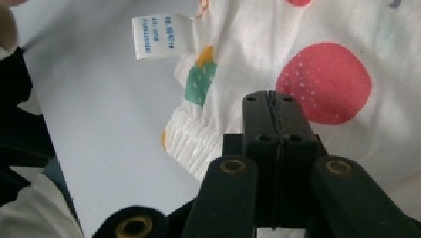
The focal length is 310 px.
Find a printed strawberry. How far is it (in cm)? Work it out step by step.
Position in the image: (322, 82)
Edges: (298, 55), (357, 112)
Size in pixels = √((357 − 298)² + (112 − 55)²) = 82 px
Physical size ≈ 3.4 cm
Distance from the camera = focal length × physical size / size in pixels = 310 × 3.4 / 82 = 12.9 cm
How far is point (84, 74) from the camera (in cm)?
25.7
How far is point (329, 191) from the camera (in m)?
0.061
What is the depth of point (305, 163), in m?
0.073
